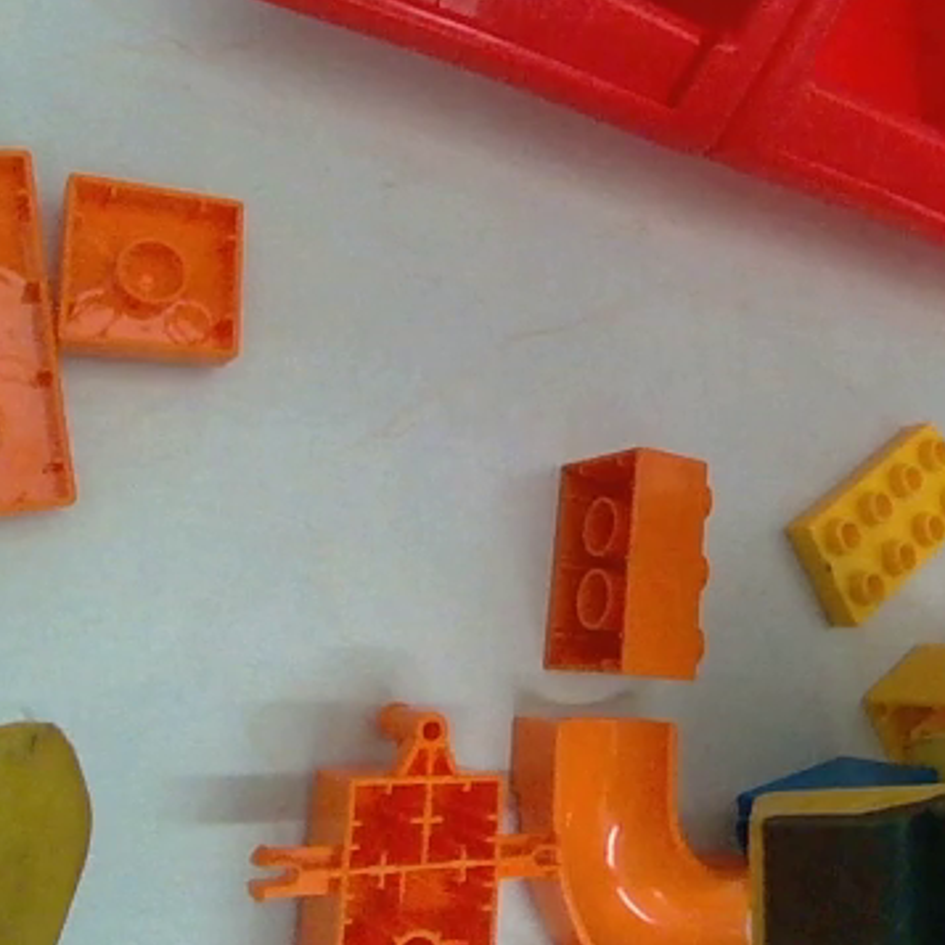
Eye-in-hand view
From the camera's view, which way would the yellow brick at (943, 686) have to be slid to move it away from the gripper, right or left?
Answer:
Right
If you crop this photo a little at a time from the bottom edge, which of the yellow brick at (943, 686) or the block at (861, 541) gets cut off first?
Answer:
The yellow brick
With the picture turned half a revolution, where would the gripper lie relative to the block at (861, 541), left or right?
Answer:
Right
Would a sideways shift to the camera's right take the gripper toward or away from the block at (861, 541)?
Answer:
Toward
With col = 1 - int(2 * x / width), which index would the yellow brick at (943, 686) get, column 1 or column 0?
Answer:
Column 0
